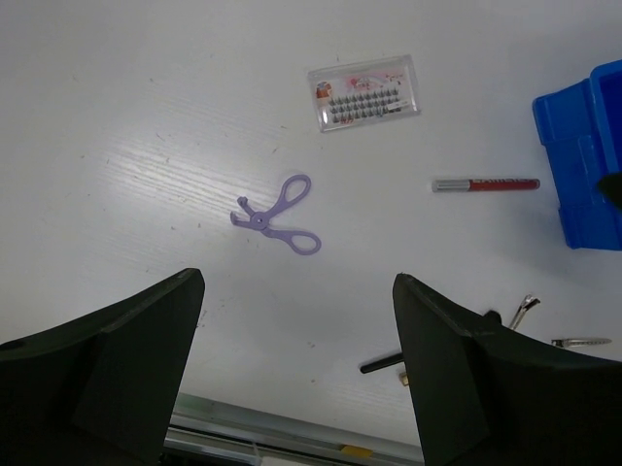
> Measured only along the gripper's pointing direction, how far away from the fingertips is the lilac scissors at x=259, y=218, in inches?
7.3 in
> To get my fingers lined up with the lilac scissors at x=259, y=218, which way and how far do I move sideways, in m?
Left by 0.049 m
